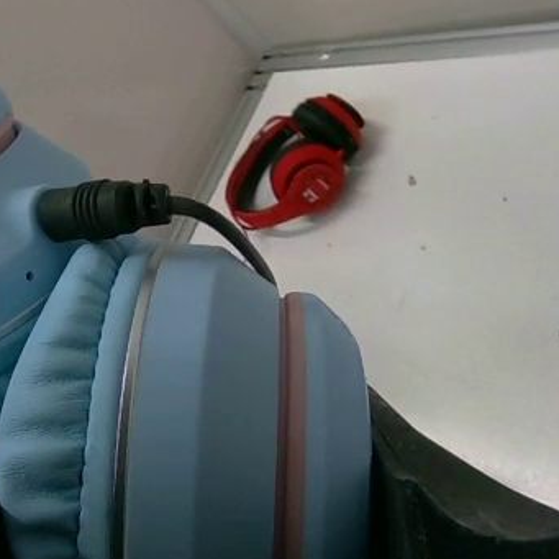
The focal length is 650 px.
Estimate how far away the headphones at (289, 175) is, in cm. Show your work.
True size ≈ 18.4 cm
Opposite edges: (253, 229), (342, 101)
Apparent size = √((342 - 253)² + (229 - 101)²) = 156 px
Depth = focal length × true size / apparent size = 650 × 18.4 / 156 = 76.7 cm
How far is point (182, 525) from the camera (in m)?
0.080
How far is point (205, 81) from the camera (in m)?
1.004
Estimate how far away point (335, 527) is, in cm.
8.7
